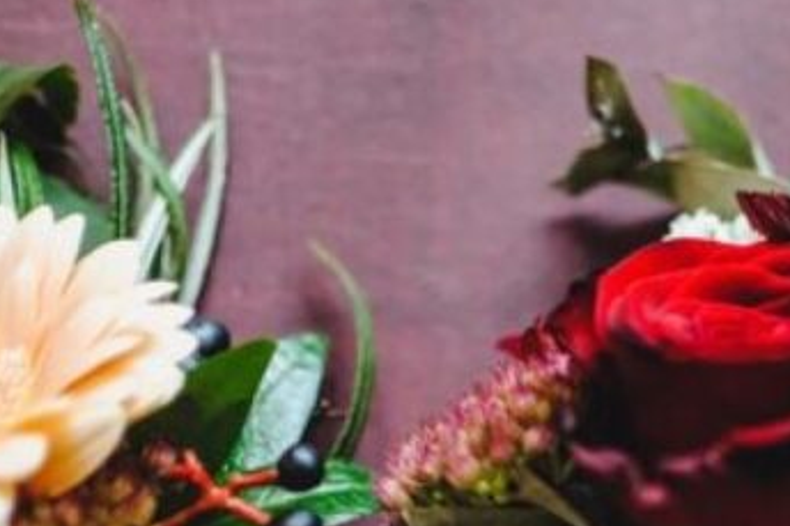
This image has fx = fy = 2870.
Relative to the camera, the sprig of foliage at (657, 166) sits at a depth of 35.6 centimeters.
